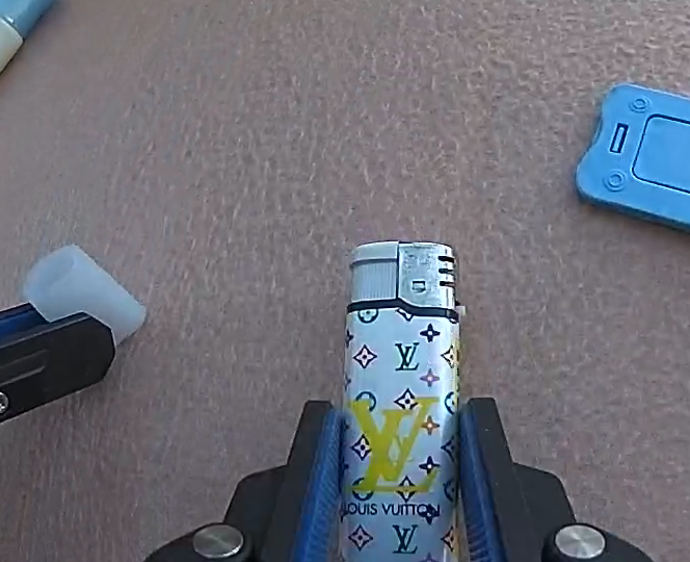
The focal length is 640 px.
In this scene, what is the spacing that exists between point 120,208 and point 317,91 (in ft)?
0.24

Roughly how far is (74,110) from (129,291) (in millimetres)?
90

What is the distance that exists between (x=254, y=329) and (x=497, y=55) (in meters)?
0.10

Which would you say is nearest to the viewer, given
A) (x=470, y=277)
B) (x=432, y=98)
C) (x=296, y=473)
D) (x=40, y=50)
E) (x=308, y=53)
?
(x=296, y=473)

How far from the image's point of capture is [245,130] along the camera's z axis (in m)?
0.19

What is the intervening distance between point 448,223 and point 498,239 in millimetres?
13

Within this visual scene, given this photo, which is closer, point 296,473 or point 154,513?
point 296,473

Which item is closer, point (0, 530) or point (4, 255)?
point (0, 530)

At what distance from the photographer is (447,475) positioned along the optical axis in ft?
0.38

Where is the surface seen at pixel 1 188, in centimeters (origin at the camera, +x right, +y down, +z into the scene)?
(-13.4, -3.4, 22.3)

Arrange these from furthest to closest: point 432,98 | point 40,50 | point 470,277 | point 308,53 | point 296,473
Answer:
point 40,50
point 308,53
point 432,98
point 470,277
point 296,473

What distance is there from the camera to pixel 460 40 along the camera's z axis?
177 millimetres

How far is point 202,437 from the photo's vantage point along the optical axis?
15.5 centimetres

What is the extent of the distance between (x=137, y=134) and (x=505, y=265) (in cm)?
13.1

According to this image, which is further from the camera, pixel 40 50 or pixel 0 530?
pixel 40 50

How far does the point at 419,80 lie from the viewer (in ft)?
0.58

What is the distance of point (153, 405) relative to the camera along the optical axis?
0.535 feet

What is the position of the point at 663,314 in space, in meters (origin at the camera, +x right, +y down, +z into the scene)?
(0.070, 0.008, 0.130)

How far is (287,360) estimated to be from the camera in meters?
0.16

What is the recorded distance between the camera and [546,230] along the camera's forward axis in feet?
0.48

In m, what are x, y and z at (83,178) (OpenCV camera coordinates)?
(-0.091, -0.034, 0.207)

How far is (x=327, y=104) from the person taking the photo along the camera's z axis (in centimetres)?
18.3

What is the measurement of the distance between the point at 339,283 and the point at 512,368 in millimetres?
48
